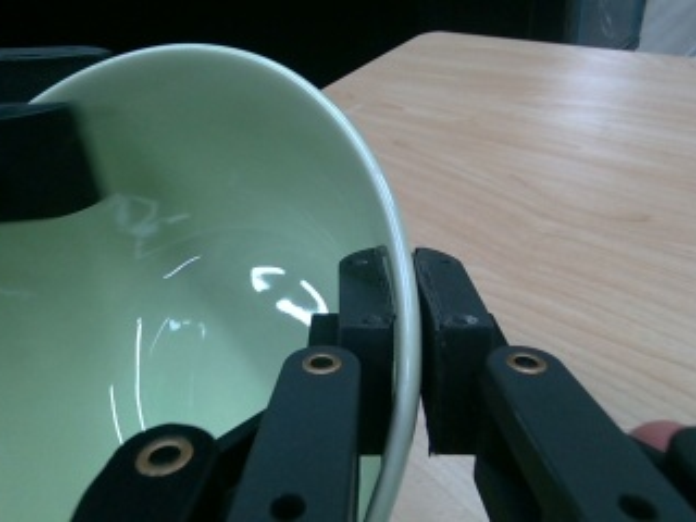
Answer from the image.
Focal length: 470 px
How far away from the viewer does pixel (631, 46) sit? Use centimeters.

About 177.3 centimeters

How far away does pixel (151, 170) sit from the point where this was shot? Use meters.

About 0.134 meters

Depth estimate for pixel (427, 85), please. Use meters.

About 0.502 meters

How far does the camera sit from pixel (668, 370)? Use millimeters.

About 217 millimeters

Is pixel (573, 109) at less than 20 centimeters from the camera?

No

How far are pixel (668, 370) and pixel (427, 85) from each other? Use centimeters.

About 37.7 centimeters

